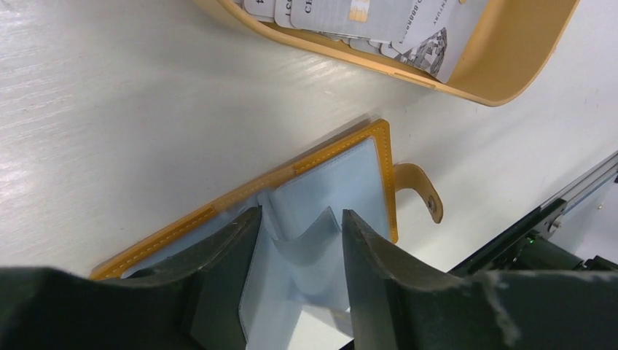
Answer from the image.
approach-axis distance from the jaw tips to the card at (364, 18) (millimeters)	41
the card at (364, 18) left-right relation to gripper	right
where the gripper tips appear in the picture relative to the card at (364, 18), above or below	below
